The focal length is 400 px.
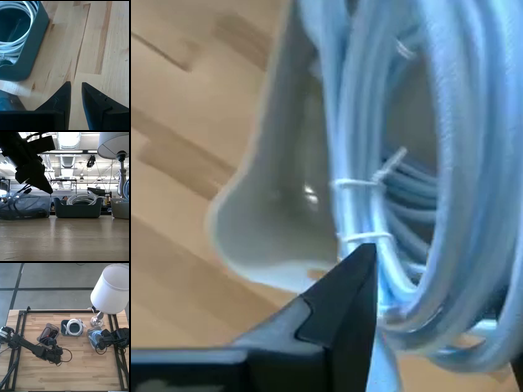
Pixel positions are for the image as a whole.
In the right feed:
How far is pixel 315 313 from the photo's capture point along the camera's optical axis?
0.069 m

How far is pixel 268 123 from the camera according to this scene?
9.33 inches

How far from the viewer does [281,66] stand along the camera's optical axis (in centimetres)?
23.4

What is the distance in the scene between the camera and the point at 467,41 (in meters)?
0.075

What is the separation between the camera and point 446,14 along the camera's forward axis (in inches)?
2.95

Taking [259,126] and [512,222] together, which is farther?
[259,126]

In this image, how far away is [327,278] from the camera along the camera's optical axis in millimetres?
85

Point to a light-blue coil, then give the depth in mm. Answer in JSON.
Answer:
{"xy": [507, 161], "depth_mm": 72}

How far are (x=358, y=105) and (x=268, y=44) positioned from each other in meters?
0.123

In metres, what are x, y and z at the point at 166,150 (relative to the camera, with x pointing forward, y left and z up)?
(0.258, 0.093, 0.027)

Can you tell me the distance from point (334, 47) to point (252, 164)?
9.8 cm

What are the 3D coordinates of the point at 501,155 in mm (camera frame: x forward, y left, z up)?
(73, -34, 8)

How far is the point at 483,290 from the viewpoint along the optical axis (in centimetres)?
8.2

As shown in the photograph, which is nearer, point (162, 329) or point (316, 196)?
point (316, 196)

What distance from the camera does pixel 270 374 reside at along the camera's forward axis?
0.040 meters

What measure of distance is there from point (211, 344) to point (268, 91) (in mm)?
156

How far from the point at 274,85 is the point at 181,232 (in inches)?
4.11

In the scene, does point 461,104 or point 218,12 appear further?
point 218,12
